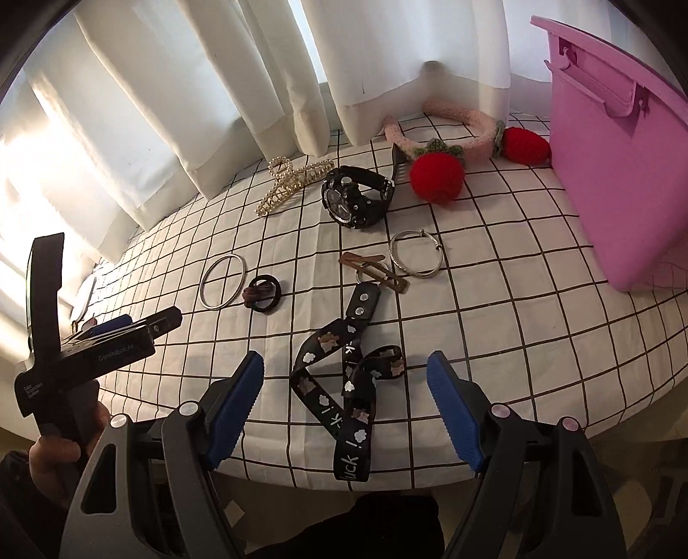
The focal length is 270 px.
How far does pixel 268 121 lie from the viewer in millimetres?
296

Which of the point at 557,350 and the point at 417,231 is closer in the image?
the point at 557,350

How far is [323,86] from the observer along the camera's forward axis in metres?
0.27

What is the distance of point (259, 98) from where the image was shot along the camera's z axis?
26.1 centimetres

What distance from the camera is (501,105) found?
0.23 m

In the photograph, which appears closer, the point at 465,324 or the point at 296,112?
the point at 465,324

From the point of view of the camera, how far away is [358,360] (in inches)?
7.60

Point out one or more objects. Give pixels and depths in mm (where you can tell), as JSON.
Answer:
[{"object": "dark hair tie", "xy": [262, 293]}, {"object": "pink plastic box", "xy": [619, 171]}, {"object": "black sport watch", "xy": [357, 197], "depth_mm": 220}, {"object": "thin silver hoop", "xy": [416, 253]}, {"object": "brown clip", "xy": [373, 270], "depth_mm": 230}, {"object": "silver bangle", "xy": [222, 281]}]

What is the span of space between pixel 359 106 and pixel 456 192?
165 mm

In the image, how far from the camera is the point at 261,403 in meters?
0.20

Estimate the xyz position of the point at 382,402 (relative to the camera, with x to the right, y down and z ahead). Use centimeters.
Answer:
(2.7, 8.0, 17.8)

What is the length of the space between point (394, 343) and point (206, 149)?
378mm

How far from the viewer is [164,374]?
0.25 meters

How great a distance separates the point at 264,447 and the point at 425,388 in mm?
137

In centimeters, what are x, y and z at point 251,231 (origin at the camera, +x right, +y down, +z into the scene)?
(-11.6, -7.5, 30.6)

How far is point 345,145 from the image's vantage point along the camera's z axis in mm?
335

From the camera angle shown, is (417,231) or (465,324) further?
(417,231)

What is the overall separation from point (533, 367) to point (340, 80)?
0.34m
